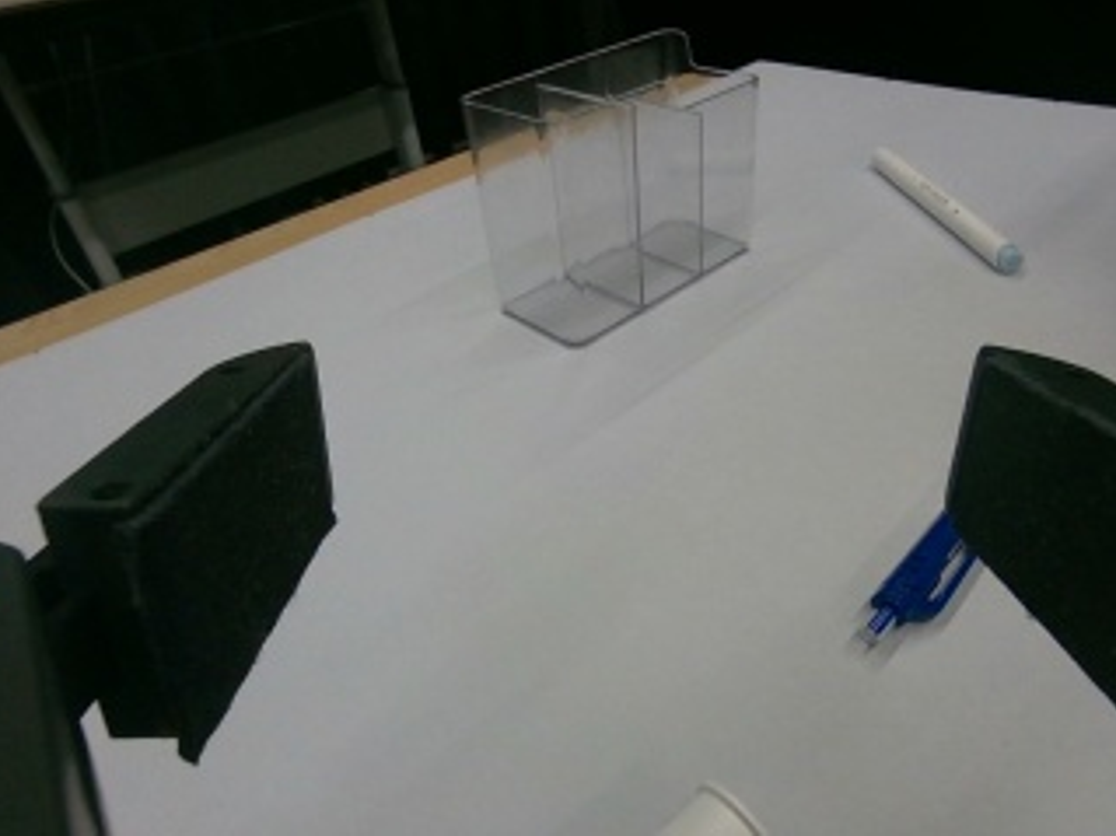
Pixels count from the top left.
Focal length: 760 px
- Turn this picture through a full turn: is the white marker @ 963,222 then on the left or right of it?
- right
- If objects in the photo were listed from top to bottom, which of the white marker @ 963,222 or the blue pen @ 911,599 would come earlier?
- the white marker
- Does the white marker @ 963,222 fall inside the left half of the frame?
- no
